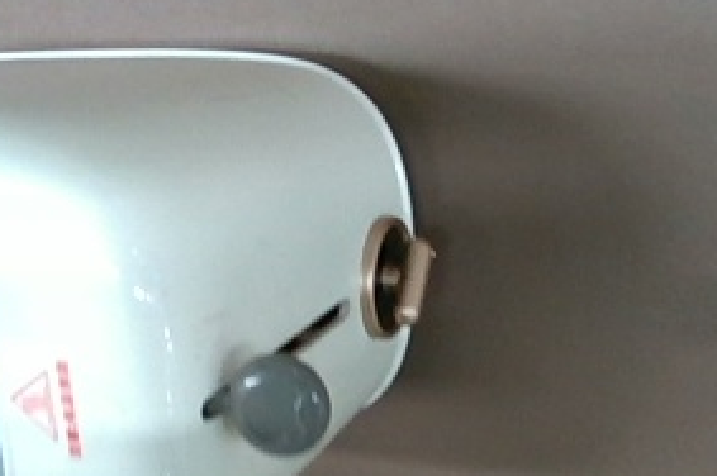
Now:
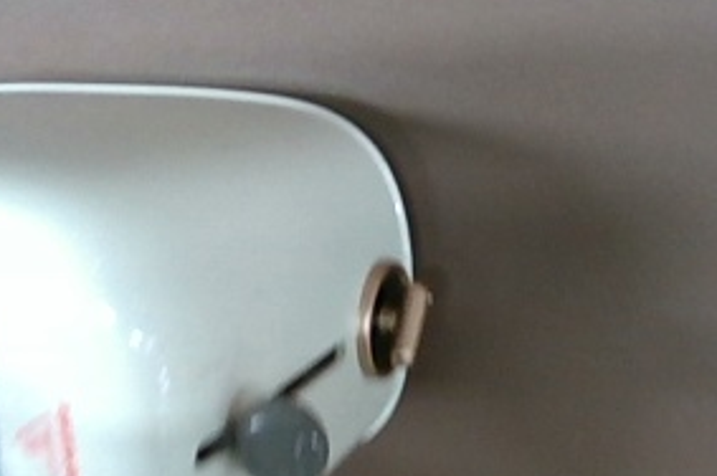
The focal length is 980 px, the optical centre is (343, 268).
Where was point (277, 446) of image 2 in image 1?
[278, 408]
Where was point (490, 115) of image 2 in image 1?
[489, 68]
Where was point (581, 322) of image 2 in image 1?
[587, 278]
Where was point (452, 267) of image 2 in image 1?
[453, 224]
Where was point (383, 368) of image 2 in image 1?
[387, 327]
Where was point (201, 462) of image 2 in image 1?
[205, 422]
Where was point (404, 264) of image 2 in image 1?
[405, 222]
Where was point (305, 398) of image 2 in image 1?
[307, 358]
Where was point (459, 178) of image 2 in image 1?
[459, 135]
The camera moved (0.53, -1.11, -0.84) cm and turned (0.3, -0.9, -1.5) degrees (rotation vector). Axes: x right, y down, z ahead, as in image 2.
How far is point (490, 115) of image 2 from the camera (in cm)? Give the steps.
Match in image 1: (489, 68)
Lens distortion: small
With the camera's turn undone = (489, 68) rotated by (-0.3, 0.9, 1.5) degrees = (510, 77)
Shift in y = 77 - 115 = -38 px
Pixels from centre = 77 - 268 = -191 px
Depth = (focal length · move down - pixels from centre · move ahead) / shift = (980 · (-1.11) - (-191) · (-0.84)) / (-38) = (-1087.8 - 160.44) / (-38) = -1248.24 / (-38) = 32.8 cm
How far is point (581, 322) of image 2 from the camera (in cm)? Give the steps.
Match in image 1: (587, 278)
Lens distortion: small
With the camera's turn undone = (587, 278) rotated by (-0.3, 0.9, 1.5) degrees = (603, 290)
Shift in y = 290 - 322 = -32 px
Pixels from centre = 290 - 268 = 22 px
Depth = (focal length · move down - pixels from centre · move ahead) / shift = (980 · (-1.11) - 22 · (-0.84)) / (-32) = (-1087.8 - (-18.48)) / (-32) = -1069.32 / (-32) = 33.4 cm
